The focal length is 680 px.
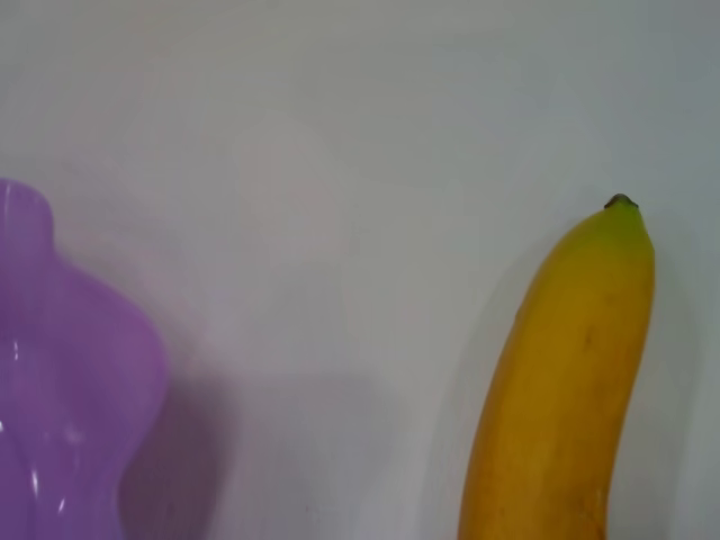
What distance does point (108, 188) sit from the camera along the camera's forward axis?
0.286 meters

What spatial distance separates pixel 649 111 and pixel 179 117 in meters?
0.195

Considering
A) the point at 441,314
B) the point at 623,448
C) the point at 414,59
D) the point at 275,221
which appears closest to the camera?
the point at 623,448

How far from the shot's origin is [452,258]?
0.249 meters

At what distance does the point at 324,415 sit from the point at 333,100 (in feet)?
0.451

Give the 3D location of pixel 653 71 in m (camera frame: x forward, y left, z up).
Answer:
(0.276, -0.114, 0.080)

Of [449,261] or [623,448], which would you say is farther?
[449,261]

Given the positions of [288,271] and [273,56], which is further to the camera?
[273,56]

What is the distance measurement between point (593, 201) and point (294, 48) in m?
0.150

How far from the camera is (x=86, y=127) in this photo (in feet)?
0.998

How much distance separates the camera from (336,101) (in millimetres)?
291

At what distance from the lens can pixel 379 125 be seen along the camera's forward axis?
0.282 meters

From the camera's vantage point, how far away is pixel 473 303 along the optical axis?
239mm

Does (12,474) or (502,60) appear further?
(502,60)

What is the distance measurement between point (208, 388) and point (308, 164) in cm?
9.9

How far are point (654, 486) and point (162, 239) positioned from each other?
0.639 ft

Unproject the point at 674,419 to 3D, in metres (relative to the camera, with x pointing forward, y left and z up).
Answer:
(0.213, -0.095, -0.046)

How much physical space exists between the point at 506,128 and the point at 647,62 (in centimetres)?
6.4

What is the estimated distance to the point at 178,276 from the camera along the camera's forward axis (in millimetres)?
261

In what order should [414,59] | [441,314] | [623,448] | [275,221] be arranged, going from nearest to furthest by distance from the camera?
[623,448] → [441,314] → [275,221] → [414,59]

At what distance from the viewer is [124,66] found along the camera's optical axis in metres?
0.319

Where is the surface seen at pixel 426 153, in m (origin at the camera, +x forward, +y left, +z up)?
(0.273, -0.024, 0.047)

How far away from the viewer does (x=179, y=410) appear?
0.236m
